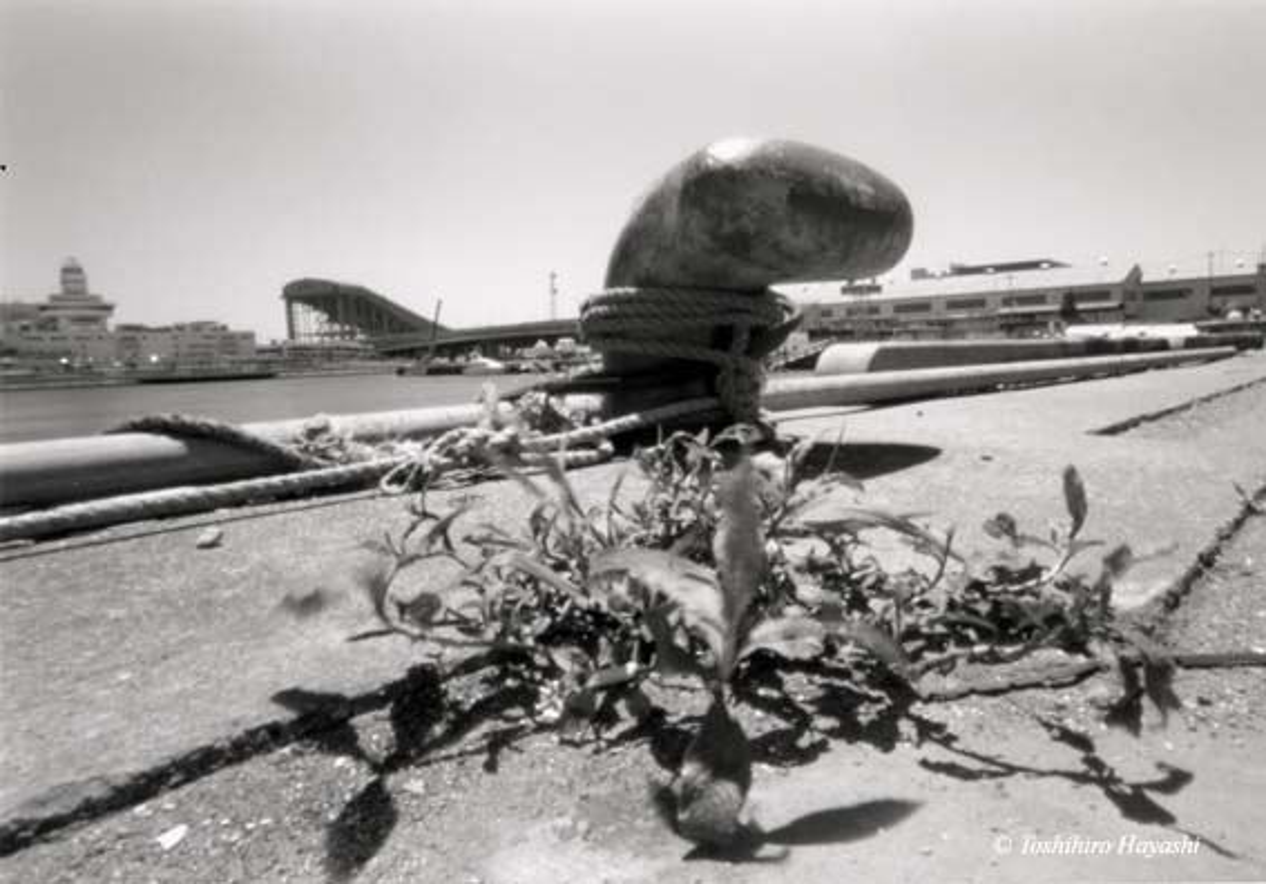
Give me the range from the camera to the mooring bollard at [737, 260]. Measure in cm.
about 111.5 cm
